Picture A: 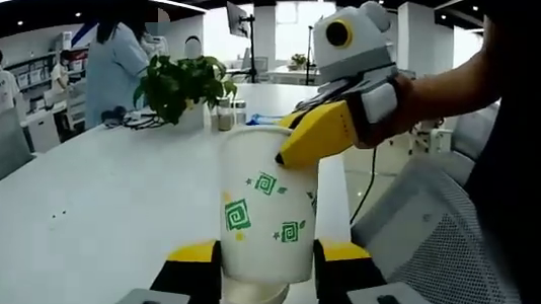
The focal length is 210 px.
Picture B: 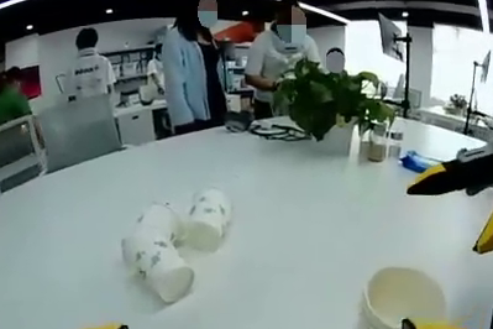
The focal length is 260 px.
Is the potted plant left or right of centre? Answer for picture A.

Left

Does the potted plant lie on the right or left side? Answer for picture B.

Right

